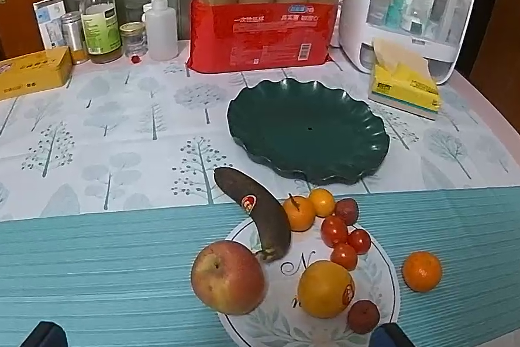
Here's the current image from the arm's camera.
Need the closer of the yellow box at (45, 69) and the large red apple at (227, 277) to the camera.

The large red apple

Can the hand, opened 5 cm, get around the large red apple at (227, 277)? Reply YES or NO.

NO

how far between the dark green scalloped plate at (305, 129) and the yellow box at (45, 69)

49.3 cm

